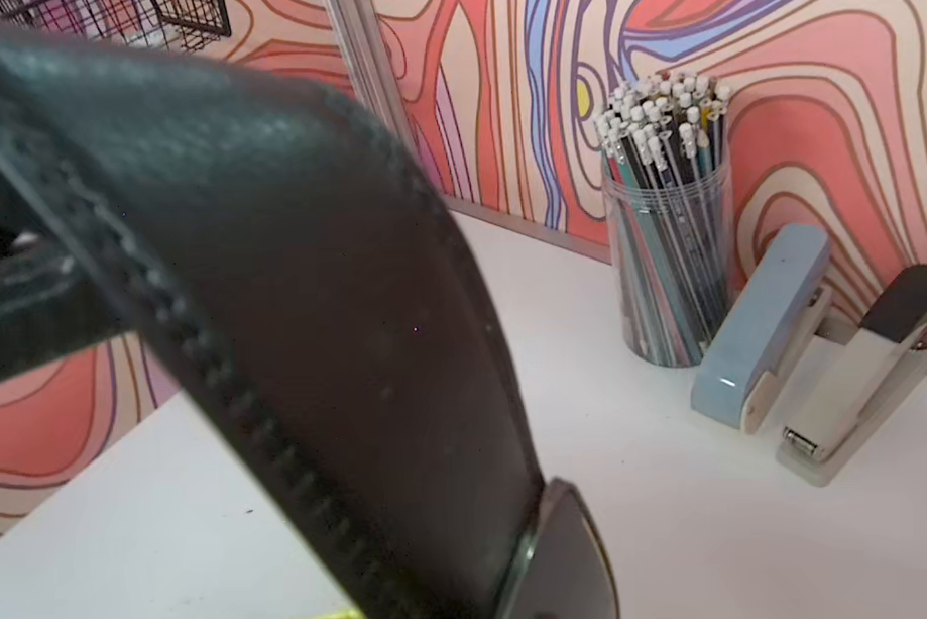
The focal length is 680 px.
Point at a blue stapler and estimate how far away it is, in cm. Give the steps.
Position in the image: (775, 316)
Opposite edges: (714, 419), (824, 232)
Apparent span = sqrt((824 - 714)**2 + (419 - 232)**2) = 217 px
Physical span ~ 15.1 cm
Depth = focal length * physical span / apparent span = 680 * 15.1 / 217 = 47.3 cm
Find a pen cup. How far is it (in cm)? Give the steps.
Position in the image: (667, 224)
Opposite edges: (612, 262), (728, 262)
Apparent span = 728 - 612 = 116 px
Physical span ~ 8.0 cm
Depth = focal length * physical span / apparent span = 680 * 8.0 / 116 = 46.9 cm
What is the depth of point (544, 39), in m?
0.589
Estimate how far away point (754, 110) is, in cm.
49.1
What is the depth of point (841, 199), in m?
0.479
